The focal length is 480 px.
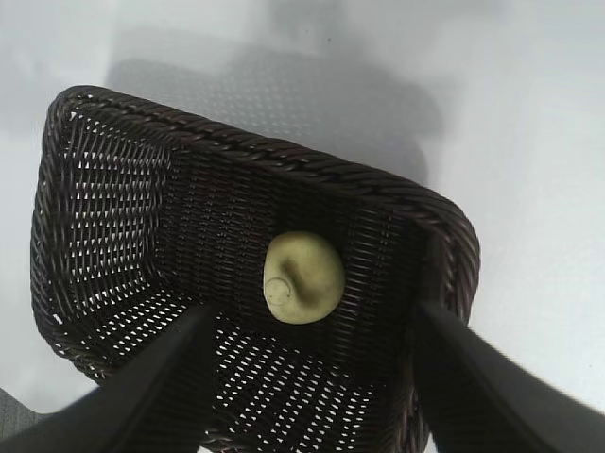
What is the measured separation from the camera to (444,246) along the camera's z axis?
0.217m

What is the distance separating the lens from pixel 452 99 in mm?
312

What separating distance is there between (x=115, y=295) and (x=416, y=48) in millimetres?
290

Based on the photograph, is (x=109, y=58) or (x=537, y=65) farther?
(x=109, y=58)

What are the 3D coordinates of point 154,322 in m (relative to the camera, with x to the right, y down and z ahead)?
(-0.116, 0.082, 0.374)

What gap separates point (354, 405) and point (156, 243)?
8.09 inches

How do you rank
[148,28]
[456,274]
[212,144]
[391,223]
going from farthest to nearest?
[148,28] → [391,223] → [212,144] → [456,274]

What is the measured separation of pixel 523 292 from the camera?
0.984 feet

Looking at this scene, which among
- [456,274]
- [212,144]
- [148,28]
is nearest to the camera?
[456,274]

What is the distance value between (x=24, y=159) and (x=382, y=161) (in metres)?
0.343

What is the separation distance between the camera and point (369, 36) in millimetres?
331

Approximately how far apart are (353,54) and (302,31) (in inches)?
1.68

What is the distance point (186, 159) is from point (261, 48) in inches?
4.12

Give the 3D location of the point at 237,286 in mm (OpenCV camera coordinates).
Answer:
(-53, 55, 377)

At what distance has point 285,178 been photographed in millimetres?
355

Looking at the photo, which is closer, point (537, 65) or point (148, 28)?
point (537, 65)

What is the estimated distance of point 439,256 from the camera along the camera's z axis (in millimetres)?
221

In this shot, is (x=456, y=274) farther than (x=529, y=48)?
No

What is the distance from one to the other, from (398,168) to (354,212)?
0.042 m

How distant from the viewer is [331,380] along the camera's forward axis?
34.2 centimetres

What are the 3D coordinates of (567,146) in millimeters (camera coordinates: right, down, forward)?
(154, -41, 288)

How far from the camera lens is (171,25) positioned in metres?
0.393

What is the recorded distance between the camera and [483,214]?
307 millimetres
